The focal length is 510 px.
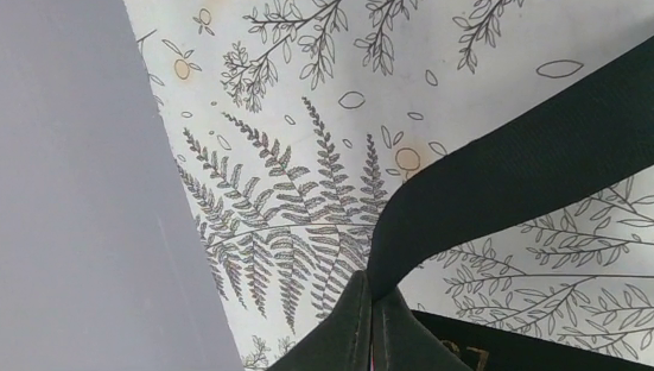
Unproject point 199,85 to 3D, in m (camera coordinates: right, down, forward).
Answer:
(-0.050, -0.040, 0.215)

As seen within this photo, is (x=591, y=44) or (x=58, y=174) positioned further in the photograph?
(x=58, y=174)

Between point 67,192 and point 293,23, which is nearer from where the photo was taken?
point 293,23

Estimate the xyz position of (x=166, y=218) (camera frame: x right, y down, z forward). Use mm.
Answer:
(-80, 17, 267)

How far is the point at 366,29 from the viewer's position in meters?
0.16

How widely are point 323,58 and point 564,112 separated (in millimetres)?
80

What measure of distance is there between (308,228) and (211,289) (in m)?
0.09

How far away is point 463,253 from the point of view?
16.4 cm

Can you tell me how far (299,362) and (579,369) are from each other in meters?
0.10

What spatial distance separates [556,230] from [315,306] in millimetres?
113

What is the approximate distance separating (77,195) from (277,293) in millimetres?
106

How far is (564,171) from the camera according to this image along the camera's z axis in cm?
13.2

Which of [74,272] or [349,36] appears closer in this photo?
[349,36]

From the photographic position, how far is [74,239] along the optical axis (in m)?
0.25

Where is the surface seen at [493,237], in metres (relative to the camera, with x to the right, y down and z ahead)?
(0.052, 0.016, 0.155)

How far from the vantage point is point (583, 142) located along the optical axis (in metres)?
0.13

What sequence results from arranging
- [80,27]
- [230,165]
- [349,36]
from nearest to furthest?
1. [349,36]
2. [230,165]
3. [80,27]

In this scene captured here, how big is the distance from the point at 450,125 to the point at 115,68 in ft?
0.54

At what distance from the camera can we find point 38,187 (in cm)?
24.2

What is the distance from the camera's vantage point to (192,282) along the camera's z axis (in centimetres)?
27.6

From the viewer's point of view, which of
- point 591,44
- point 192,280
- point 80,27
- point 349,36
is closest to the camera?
point 591,44

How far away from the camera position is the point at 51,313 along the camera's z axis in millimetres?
247

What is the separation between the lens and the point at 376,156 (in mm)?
172
